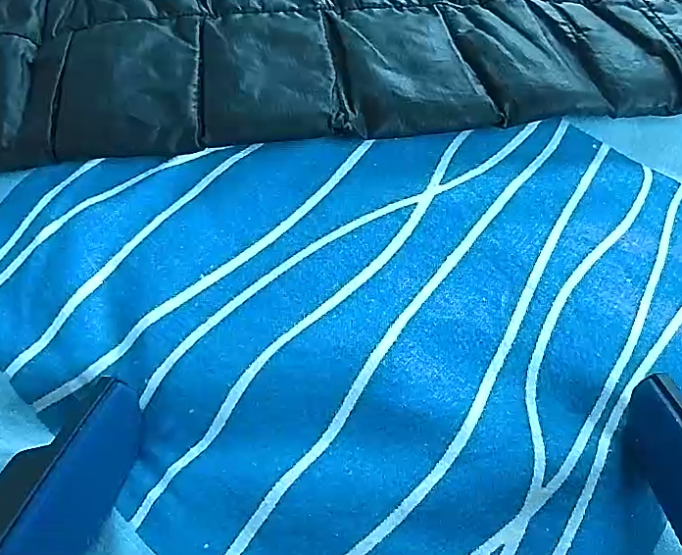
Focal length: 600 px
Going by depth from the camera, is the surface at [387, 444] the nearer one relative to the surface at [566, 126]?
Yep
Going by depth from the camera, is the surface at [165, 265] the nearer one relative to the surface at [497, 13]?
Yep
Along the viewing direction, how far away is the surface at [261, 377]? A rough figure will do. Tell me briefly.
Roughly 115 mm.
